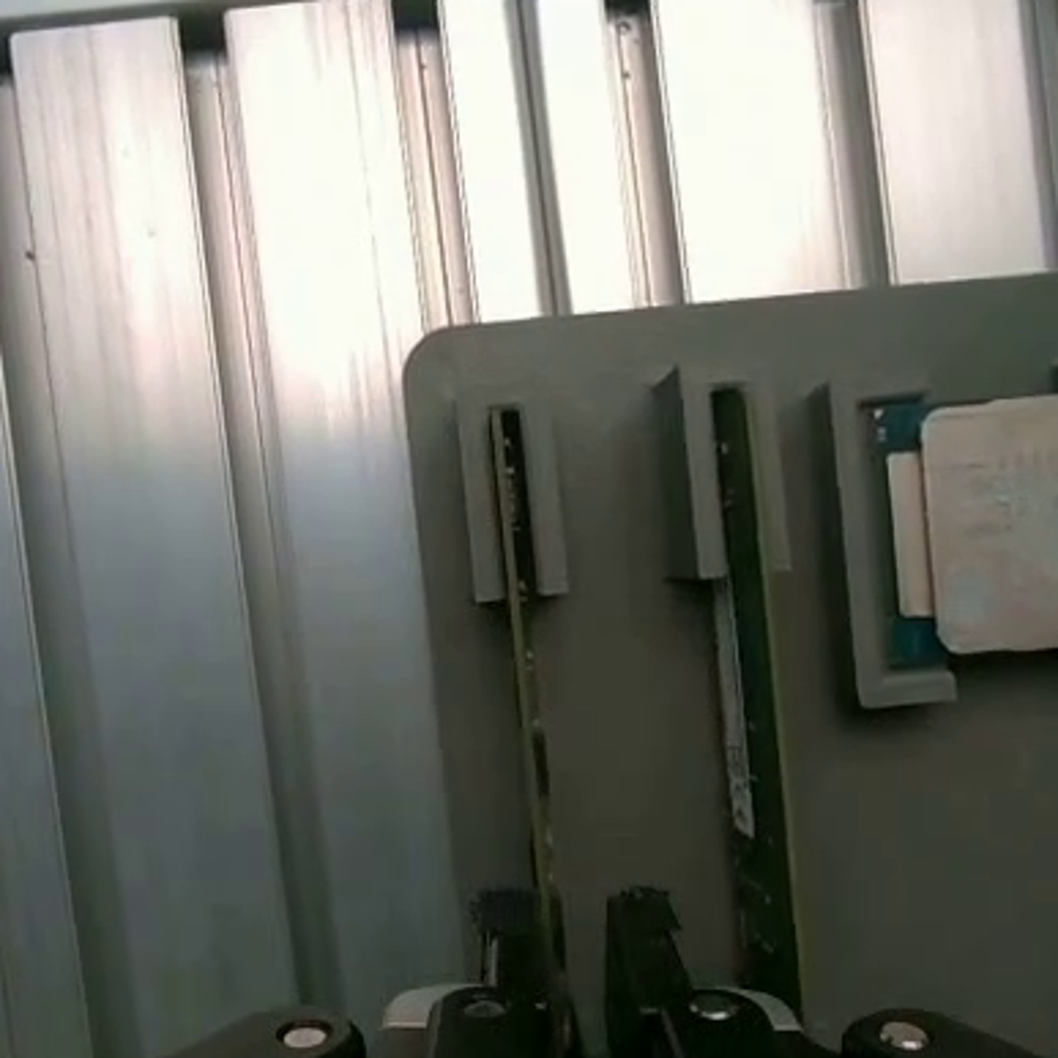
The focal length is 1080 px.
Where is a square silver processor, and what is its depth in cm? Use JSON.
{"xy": [1040, 490], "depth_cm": 18.4}
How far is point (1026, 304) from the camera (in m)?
0.199
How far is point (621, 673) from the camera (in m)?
0.197
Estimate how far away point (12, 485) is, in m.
0.201
